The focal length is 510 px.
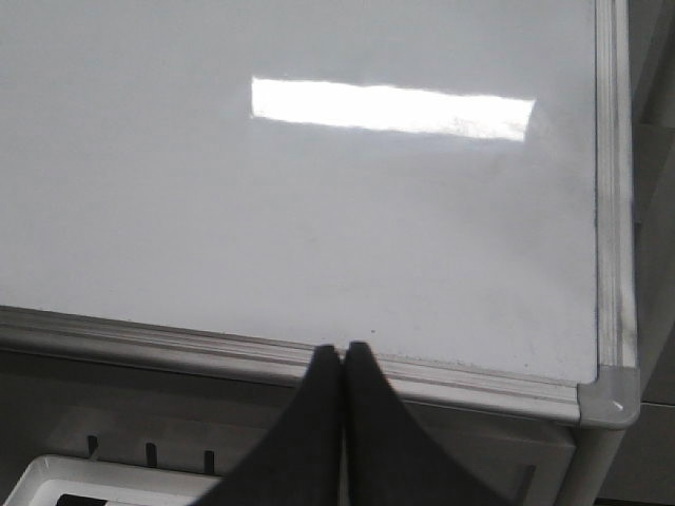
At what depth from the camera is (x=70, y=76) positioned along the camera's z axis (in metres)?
0.305

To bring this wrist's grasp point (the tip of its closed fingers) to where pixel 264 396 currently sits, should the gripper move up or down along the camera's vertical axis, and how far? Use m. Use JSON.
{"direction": "down", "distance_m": 0.051}

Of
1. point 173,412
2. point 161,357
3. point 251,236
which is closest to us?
point 161,357

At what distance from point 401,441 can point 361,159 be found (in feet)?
0.771

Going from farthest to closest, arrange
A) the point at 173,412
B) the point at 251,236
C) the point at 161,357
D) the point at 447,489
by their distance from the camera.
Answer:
the point at 173,412 > the point at 251,236 > the point at 161,357 > the point at 447,489

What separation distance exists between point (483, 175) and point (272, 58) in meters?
0.144

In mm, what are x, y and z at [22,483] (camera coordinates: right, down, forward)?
(-215, 162, 349)

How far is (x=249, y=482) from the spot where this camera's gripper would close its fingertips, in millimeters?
53

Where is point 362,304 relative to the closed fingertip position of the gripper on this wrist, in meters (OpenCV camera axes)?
(0.010, 0.001, 0.157)

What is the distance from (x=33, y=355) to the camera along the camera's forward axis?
0.269 meters

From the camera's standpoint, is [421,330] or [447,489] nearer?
[447,489]

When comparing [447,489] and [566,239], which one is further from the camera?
[566,239]

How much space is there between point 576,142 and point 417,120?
0.308 ft

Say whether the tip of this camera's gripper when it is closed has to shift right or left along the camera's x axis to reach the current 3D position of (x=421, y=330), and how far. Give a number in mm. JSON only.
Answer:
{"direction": "right", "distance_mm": 41}

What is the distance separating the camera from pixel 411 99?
1.014 ft

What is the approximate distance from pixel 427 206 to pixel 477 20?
12.7cm

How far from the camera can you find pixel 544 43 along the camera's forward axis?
0.322 meters

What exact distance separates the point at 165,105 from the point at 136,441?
219 mm

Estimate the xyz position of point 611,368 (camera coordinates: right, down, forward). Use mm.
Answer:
(135, 63, 260)

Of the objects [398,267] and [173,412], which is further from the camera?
[173,412]

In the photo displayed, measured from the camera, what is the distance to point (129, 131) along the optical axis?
0.297m

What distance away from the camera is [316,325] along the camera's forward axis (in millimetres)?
270

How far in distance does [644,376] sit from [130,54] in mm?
343

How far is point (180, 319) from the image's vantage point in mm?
269

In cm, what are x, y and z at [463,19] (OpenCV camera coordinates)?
(7.6, -13.9, 32.4)

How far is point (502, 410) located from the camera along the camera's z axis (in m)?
0.250

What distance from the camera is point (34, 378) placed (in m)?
0.294
